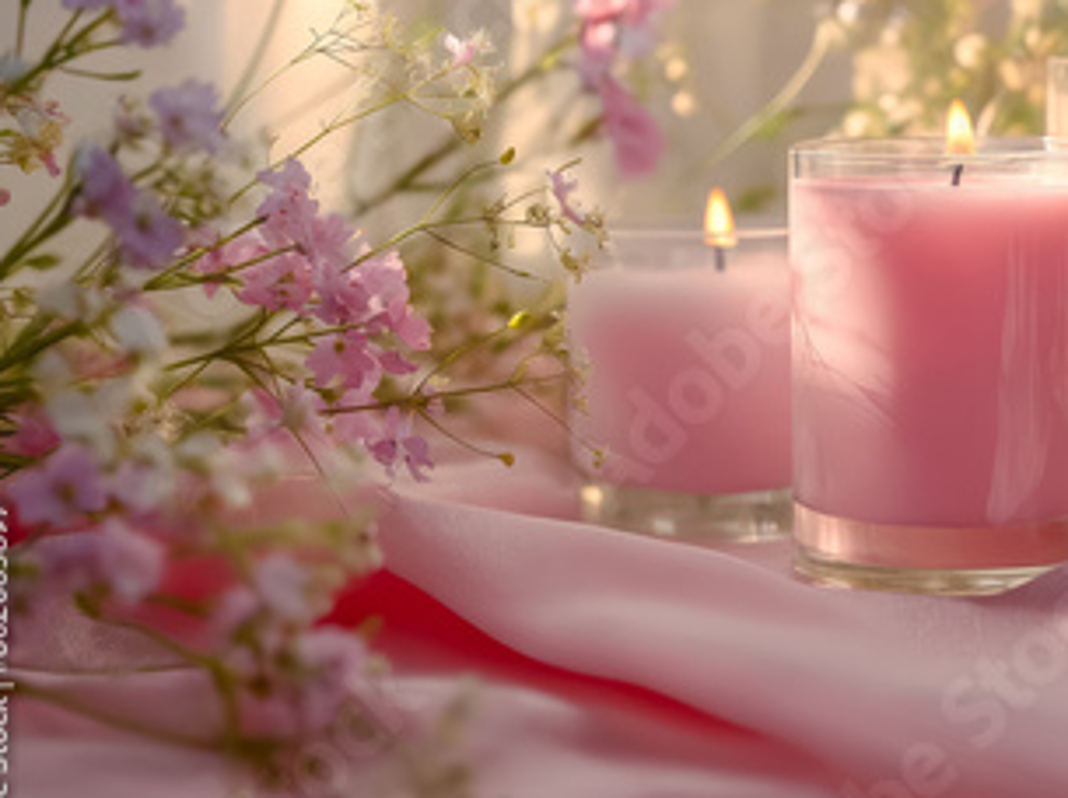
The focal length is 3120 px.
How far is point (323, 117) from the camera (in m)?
0.90
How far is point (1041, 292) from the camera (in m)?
0.65
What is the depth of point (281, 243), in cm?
59.5
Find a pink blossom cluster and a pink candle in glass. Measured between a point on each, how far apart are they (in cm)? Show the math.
Pink blossom cluster: at (337, 302), depth: about 58.5 cm
Pink candle in glass: at (950, 358), depth: about 64.5 cm
Difference across the image: about 11.8 cm
Depth difference = 64.5 - 58.5 = 6.0 cm
Total distance = sqrt(difference across the image^2 + depth difference^2) = sqrt(11.8^2 + 6.0^2) = 13.2 cm
